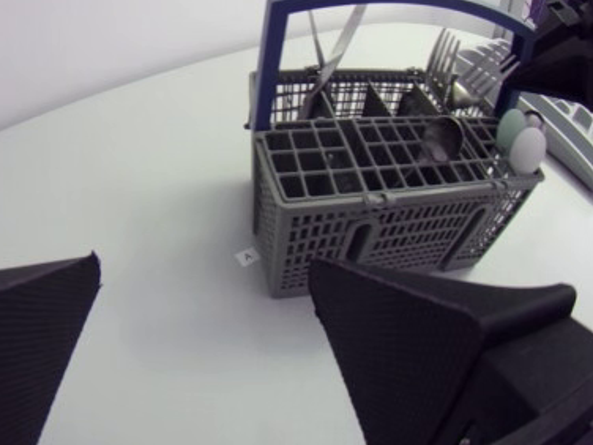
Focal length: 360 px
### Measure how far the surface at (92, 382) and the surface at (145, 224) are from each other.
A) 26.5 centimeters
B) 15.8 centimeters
B) 15.8 centimeters

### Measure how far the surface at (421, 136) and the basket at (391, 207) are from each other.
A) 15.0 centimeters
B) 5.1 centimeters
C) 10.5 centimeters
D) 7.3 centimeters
D) 7.3 centimeters

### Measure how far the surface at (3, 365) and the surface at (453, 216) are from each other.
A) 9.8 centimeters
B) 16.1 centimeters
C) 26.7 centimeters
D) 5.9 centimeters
C) 26.7 centimeters

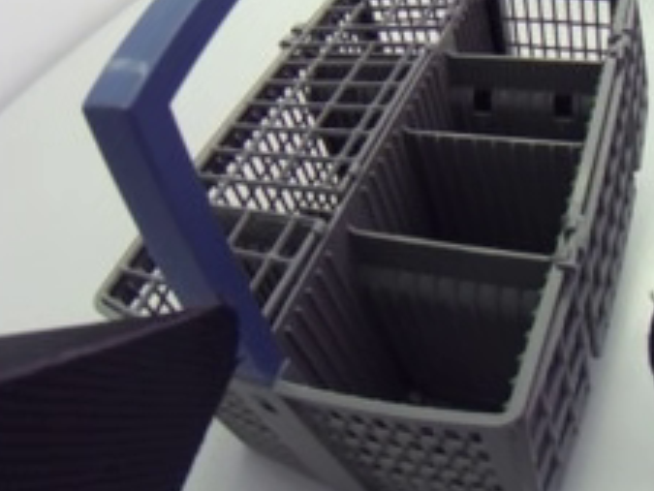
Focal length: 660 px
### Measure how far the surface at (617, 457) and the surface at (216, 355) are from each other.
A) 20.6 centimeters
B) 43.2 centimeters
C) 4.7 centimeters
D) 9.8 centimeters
A) 20.6 centimeters

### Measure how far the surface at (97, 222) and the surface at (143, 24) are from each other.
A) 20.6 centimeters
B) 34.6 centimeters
B) 34.6 centimeters

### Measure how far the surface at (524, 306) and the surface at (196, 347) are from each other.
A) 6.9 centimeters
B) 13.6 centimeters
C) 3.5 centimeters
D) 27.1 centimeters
B) 13.6 centimeters

